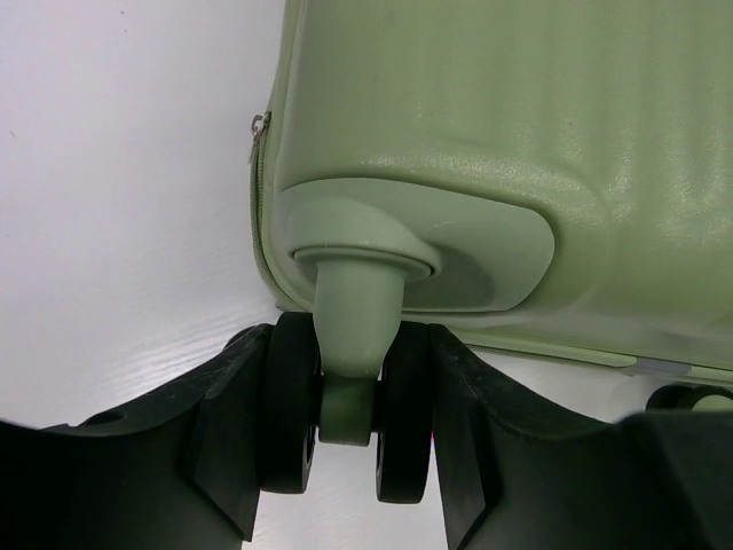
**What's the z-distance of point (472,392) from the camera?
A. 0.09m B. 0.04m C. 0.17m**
A

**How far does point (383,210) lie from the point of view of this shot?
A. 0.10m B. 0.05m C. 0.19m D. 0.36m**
A

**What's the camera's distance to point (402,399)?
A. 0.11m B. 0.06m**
A

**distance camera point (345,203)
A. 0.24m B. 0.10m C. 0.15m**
B

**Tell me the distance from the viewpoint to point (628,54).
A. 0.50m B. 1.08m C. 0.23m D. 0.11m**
D

